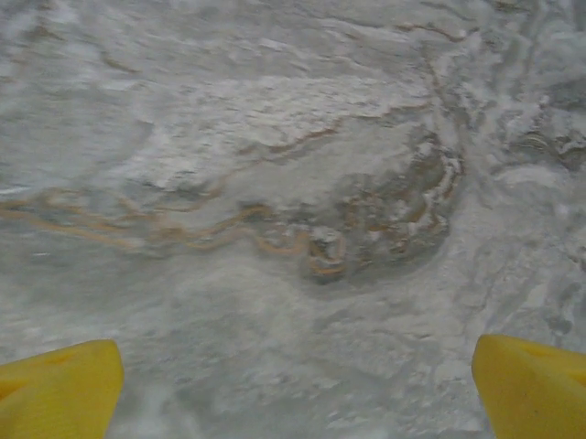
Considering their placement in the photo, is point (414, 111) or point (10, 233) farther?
point (414, 111)

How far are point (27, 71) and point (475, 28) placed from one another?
0.760ft

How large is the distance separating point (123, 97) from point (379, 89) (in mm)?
120

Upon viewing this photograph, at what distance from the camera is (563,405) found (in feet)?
0.21

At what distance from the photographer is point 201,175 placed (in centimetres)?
14.6

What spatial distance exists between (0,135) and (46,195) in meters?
0.03

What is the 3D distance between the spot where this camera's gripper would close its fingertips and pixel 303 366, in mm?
49

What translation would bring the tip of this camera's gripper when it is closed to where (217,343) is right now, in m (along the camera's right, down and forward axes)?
(-0.029, 0.010, 0.038)

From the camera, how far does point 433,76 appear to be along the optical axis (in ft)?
0.64

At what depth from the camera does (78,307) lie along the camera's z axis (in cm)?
12.3

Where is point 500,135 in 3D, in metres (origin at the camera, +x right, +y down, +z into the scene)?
(0.114, -0.046, 0.196)

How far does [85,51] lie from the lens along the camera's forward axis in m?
0.15

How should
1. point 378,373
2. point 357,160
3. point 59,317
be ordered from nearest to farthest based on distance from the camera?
point 59,317 < point 378,373 < point 357,160

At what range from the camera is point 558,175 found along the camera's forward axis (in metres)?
0.20

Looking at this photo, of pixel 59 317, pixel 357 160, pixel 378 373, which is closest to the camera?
pixel 59 317

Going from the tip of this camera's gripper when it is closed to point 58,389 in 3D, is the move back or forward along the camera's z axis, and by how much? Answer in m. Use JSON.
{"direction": "back", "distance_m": 0.022}

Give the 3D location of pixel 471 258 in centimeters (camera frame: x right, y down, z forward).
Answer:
(8.5, 1.8, 17.0)

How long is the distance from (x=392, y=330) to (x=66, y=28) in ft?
0.61

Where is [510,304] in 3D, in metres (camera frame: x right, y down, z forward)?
(0.103, 0.040, 0.169)

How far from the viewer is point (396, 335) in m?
0.15

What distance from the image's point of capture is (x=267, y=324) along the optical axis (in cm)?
13.8

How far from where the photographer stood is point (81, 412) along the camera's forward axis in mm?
78

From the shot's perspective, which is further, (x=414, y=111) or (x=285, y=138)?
(x=414, y=111)

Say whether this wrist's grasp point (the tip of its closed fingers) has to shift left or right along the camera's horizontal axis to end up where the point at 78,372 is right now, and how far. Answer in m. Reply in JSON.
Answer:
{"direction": "left", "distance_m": 0.048}

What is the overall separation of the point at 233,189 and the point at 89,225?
0.181 ft

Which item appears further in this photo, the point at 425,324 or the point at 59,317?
the point at 425,324
